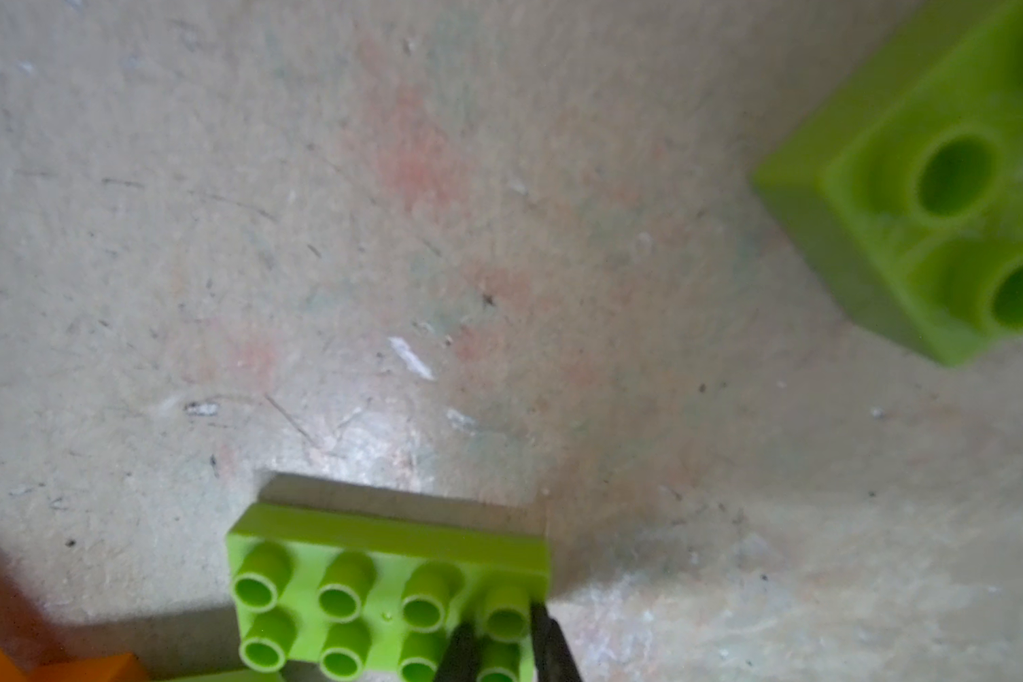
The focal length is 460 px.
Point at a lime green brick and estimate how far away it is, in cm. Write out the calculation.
Pixel: (352, 590)
Opposite edges: (232, 583), (528, 619)
Span in pixels = sqrt((528 - 232)**2 + (619 - 583)**2) = 298 px
Physical span ~ 5.9 cm
Distance from the camera = focal length * physical span / span in pixels = 460 * 5.9 / 298 = 9.1 cm
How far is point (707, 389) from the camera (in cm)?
8.3
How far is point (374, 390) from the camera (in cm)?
8.7
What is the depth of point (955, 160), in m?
0.05
